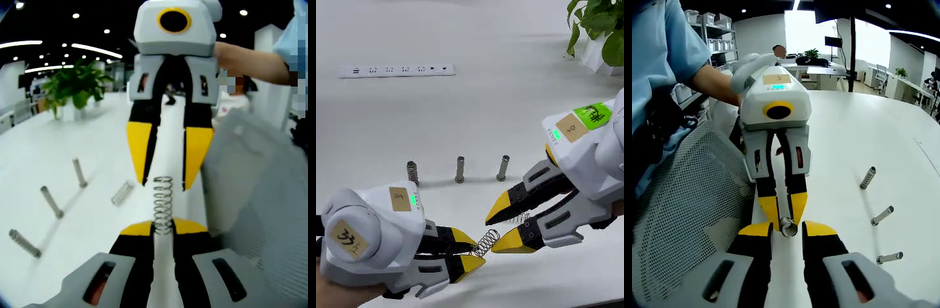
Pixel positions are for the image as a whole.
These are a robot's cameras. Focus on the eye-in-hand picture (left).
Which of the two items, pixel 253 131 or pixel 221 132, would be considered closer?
pixel 253 131

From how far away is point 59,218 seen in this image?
0.16m

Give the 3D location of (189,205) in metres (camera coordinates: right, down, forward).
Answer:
(0.057, 0.083, 0.202)

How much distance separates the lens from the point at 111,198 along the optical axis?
0.680 feet

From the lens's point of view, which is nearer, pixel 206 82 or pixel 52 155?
pixel 206 82

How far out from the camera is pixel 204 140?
0.09 m

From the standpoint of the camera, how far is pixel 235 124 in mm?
263

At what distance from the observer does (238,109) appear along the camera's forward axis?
10.52 inches

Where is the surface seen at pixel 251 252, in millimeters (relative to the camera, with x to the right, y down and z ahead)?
(127, 130, 109)

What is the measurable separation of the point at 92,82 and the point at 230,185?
63.4 centimetres

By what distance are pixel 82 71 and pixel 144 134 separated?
0.57 m

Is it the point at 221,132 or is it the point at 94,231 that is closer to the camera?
the point at 94,231

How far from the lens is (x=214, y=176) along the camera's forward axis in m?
0.25

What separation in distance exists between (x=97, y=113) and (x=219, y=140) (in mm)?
635

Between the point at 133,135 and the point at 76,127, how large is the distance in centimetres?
50.2

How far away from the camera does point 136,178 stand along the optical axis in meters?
0.26

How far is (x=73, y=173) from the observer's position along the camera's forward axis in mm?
251

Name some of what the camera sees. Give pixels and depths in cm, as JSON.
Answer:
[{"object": "loose spring", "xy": [122, 193], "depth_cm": 21.1}]
